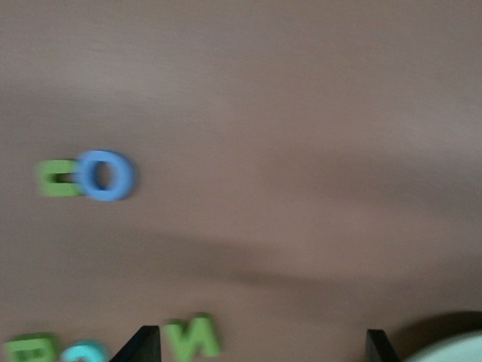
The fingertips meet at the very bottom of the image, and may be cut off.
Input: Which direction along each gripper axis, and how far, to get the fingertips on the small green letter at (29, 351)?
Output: 16.9 cm left, 4.1 cm down, 7.3 cm forward
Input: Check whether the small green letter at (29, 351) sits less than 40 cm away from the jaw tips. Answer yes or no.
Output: Yes
